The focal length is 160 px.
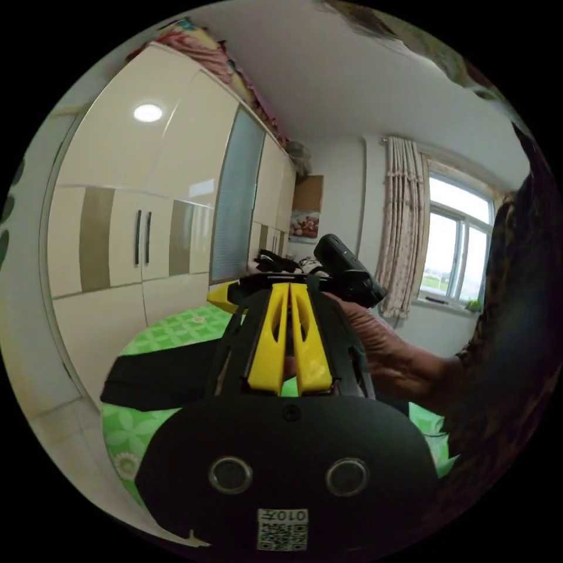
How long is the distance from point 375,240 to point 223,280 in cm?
244.4

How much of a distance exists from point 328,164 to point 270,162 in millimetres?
1518

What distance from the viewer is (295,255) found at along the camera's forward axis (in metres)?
3.14

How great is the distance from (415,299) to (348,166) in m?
2.68

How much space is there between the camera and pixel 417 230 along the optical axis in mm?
2048

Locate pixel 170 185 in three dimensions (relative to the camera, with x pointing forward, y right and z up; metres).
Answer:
(0.778, -0.718, 0.657)

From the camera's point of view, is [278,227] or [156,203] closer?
[156,203]

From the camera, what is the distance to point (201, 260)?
1.22m

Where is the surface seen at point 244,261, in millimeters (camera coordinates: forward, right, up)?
(1789, -439, 293)

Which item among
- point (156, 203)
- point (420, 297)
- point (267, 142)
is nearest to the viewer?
point (156, 203)

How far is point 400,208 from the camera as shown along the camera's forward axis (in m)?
2.00

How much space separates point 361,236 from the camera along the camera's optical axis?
257.8 cm

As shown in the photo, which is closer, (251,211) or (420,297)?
(251,211)

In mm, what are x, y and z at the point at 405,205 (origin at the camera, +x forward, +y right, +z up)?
(1962, 1910, 1293)

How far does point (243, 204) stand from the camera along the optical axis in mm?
1537

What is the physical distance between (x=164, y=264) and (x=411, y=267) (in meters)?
3.14

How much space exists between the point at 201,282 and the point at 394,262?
2672mm

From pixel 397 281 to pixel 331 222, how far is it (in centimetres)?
155.1

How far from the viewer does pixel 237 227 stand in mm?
1540

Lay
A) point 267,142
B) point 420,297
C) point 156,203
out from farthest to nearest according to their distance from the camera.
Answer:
point 420,297, point 267,142, point 156,203

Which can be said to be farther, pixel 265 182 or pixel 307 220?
pixel 307 220

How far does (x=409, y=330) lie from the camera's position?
8.084 feet

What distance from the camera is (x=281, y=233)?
256.1 cm
